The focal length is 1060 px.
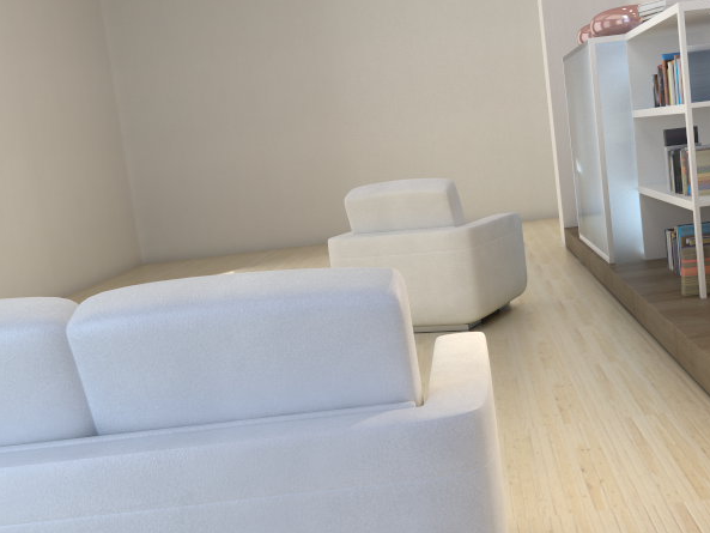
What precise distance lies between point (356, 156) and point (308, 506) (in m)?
10.5

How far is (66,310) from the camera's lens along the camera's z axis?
2.12m

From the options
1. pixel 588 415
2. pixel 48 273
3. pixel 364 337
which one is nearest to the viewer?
pixel 364 337

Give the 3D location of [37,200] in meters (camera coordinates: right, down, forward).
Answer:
(-2.83, -0.59, 9.88)

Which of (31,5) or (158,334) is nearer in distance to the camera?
(158,334)

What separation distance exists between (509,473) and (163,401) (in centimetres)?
155

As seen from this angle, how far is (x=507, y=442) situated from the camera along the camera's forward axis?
12.0ft

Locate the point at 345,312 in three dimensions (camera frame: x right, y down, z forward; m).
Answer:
(-0.02, 0.09, 1.99)

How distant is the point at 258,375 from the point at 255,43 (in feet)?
34.7

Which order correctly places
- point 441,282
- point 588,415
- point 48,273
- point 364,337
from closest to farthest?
point 364,337, point 588,415, point 441,282, point 48,273

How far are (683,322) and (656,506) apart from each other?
1.77m

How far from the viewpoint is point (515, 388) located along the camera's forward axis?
440 centimetres

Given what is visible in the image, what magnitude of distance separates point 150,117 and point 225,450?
10.9 metres

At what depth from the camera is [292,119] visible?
12.3 m

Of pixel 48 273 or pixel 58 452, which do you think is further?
pixel 48 273

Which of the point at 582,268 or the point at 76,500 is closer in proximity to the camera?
the point at 76,500

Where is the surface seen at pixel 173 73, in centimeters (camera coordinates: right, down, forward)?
(-205, -218, 1238)

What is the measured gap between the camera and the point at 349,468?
1.96 m

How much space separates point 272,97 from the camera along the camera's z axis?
12300mm

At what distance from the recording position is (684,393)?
396 centimetres

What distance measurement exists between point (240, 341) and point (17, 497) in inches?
19.5

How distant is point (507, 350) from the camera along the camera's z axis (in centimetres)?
518

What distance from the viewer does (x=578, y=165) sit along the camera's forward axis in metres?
7.71
